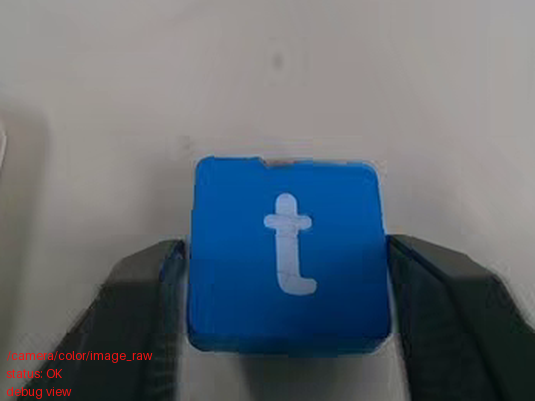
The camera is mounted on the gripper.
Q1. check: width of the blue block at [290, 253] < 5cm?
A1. yes

